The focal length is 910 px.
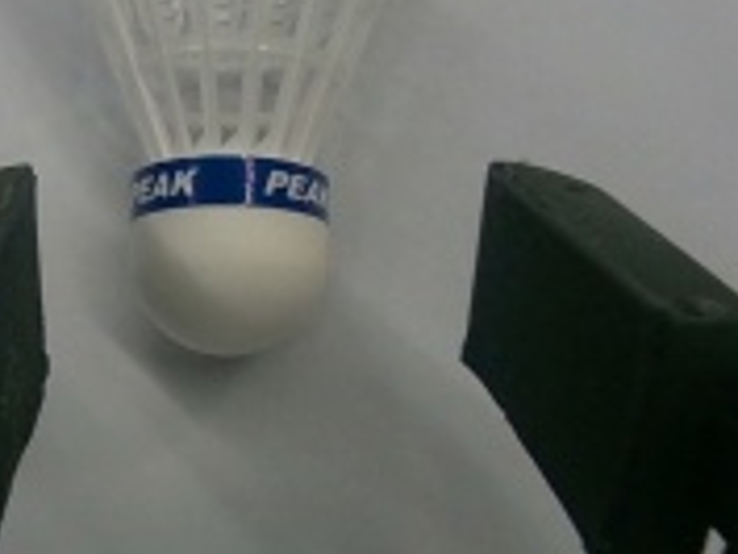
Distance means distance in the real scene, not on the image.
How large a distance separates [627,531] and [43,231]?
8.8 centimetres

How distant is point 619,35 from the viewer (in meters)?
0.16

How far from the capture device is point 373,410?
127mm

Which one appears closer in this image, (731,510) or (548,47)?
(731,510)

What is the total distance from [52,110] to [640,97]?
94 mm

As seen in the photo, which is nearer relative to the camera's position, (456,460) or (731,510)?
(731,510)

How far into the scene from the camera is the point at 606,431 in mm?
82

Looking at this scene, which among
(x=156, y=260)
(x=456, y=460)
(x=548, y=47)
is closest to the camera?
(x=156, y=260)

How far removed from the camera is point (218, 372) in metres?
0.13

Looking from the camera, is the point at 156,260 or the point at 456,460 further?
the point at 456,460

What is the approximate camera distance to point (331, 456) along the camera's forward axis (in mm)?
124

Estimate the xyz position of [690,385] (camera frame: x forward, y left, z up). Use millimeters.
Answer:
(77, -24, -8)

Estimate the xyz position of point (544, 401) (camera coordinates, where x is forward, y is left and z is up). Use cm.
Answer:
(9.2, -1.6, -1.2)

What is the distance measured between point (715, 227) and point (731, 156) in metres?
0.01

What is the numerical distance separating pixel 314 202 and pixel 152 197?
0.02m

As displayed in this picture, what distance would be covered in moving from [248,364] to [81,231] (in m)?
0.03

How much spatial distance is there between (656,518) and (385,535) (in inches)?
1.86

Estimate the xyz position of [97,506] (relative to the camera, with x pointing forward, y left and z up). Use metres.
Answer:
(0.116, 0.036, -0.030)

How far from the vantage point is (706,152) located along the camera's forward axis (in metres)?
0.15

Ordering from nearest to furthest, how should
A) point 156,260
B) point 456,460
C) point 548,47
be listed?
point 156,260
point 456,460
point 548,47

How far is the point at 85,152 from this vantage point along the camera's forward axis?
13.5cm

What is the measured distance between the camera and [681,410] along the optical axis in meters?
0.08

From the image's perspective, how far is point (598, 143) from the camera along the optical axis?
15.0 cm
